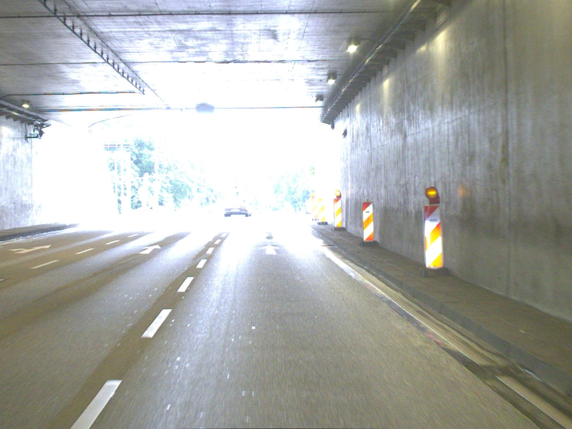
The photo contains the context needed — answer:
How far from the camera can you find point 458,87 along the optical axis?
20.4 meters

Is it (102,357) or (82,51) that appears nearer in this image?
(102,357)

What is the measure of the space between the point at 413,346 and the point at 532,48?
4749mm

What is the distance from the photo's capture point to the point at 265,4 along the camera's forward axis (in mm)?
24252

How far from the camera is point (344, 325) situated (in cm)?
1364

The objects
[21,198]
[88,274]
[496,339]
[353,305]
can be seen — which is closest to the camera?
[496,339]

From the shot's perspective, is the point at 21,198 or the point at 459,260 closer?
the point at 459,260

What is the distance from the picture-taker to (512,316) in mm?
12868

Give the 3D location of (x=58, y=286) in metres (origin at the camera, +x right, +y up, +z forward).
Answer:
(-3.52, -1.11, 18.96)

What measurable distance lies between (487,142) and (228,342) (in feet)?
23.8

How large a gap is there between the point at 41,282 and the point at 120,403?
1123 cm

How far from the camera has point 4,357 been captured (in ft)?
36.6

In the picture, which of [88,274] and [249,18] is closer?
[88,274]

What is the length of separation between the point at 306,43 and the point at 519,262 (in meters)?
16.1

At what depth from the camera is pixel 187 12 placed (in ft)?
81.4

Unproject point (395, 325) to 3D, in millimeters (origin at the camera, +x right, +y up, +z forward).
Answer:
(1203, -1216, 13507)

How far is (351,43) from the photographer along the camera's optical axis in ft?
103

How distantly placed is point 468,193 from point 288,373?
10.3 metres

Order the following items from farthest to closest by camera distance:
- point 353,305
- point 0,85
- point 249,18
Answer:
point 0,85, point 249,18, point 353,305

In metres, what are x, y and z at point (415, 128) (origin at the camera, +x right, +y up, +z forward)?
(2.78, 1.84, 26.29)

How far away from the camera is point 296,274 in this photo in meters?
21.3

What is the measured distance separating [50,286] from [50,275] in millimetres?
2551

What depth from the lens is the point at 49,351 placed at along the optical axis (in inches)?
453
